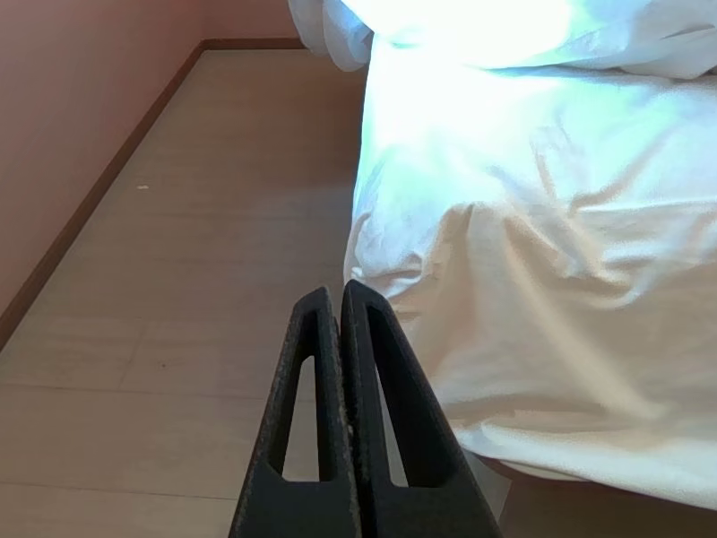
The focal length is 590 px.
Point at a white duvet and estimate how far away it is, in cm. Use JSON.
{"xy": [605, 234], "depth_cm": 42.1}
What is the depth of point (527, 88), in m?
0.482
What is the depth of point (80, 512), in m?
0.838
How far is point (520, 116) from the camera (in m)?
0.456
